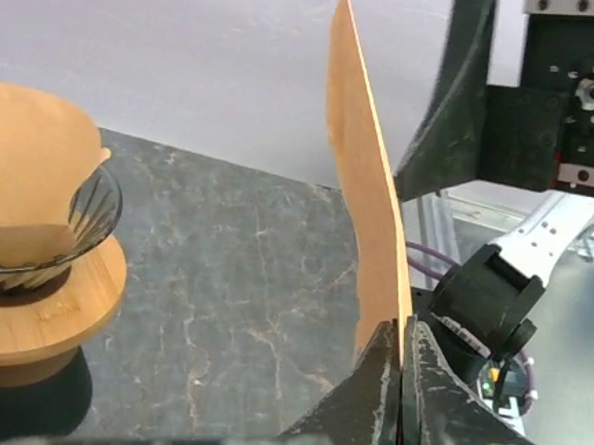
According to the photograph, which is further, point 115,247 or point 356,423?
point 115,247

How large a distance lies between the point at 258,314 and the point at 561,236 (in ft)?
0.952

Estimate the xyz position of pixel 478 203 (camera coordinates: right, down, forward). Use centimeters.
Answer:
(25.5, -2.8, 81.1)

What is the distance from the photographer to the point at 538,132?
11.04 inches

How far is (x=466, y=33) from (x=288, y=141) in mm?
503

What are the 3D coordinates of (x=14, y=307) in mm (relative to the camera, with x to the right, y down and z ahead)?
(-149, 47, 350)

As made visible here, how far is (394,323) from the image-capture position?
128 millimetres

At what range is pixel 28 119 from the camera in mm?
351

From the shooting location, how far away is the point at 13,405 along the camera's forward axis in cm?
40.4

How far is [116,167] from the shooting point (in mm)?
674

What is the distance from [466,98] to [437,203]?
52.2 centimetres

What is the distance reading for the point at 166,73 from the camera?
730mm

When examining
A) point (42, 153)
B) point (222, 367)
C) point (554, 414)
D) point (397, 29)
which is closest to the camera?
point (42, 153)

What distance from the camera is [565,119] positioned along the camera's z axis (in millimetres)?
275

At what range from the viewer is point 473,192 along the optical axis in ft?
2.642

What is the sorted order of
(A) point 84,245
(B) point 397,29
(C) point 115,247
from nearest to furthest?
(A) point 84,245, (C) point 115,247, (B) point 397,29

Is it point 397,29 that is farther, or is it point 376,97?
point 376,97

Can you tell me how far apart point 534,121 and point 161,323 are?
0.373 metres

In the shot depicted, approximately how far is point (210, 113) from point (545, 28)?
0.527 m

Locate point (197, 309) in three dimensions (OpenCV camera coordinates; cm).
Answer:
(-8.7, 7.9, 56.1)

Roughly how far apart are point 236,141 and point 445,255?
0.978 feet

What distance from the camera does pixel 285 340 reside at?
0.557 m

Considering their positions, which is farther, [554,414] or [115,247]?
[554,414]
